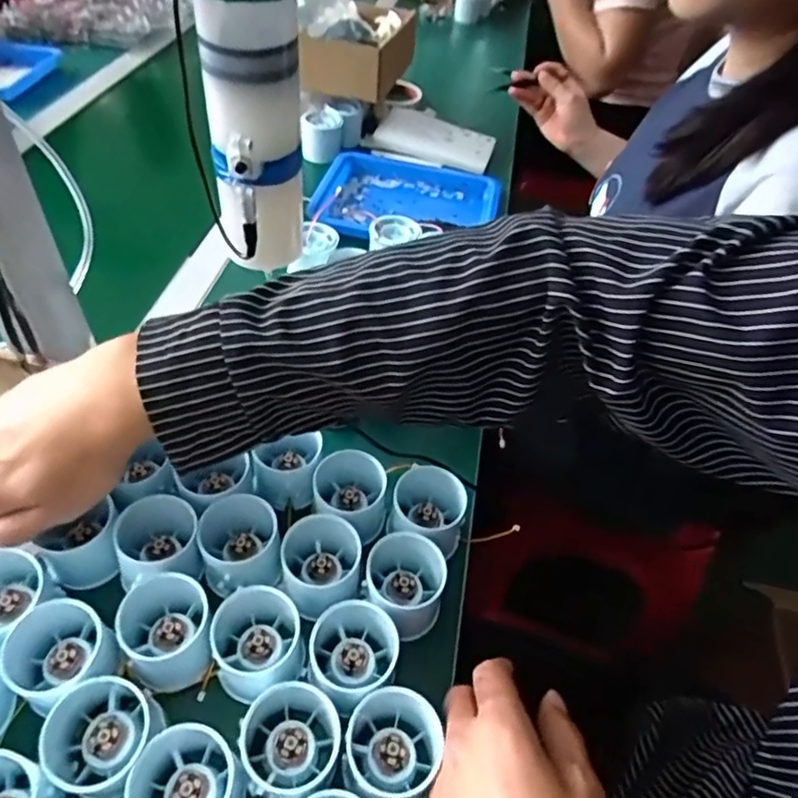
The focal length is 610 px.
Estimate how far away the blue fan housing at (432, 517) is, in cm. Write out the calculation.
Edge pixels: (414, 464), (449, 559)
Real size ≈ 7.2 cm
Size in pixels = √((449 − 414)² + (559 − 464)²) = 101 px
Depth = focal length × real size ÷ size in pixels = 610 × 7.2 ÷ 101 = 43.5 cm
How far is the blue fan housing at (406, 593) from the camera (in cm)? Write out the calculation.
Edge pixels: (405, 531), (405, 642)
Real size ≈ 7.4 cm
Size in pixels = 642 − 531 = 111 px
Depth = focal length × real size ÷ size in pixels = 610 × 7.4 ÷ 111 = 40.7 cm
